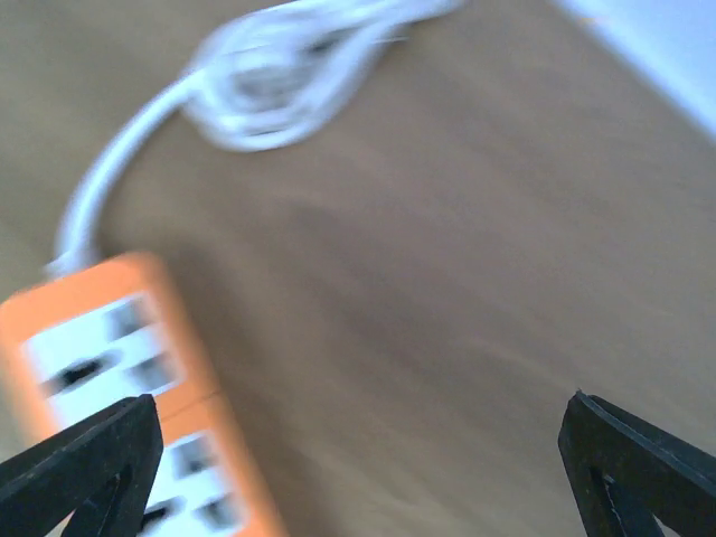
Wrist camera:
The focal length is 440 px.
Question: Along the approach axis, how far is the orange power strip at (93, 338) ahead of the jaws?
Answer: Roughly 0.043 meters.

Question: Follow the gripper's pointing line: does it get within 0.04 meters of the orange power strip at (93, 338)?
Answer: No.

